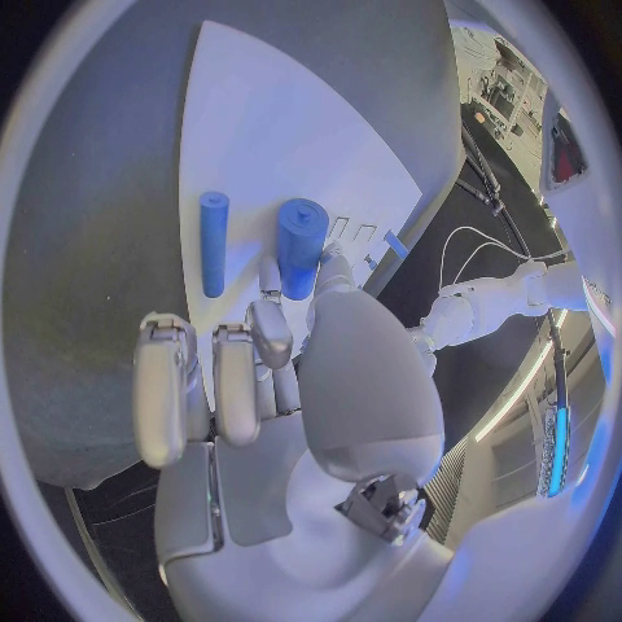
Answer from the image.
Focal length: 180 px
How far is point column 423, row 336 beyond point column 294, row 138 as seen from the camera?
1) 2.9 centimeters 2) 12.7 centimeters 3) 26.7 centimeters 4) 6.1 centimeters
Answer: 3
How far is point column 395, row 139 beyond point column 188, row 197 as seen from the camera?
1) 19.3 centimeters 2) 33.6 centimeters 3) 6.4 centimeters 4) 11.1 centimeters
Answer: 3
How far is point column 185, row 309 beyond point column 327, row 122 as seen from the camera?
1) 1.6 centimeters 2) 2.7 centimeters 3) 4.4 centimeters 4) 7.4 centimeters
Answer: 2
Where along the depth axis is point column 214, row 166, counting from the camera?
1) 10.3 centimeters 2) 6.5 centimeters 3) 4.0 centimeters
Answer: 2
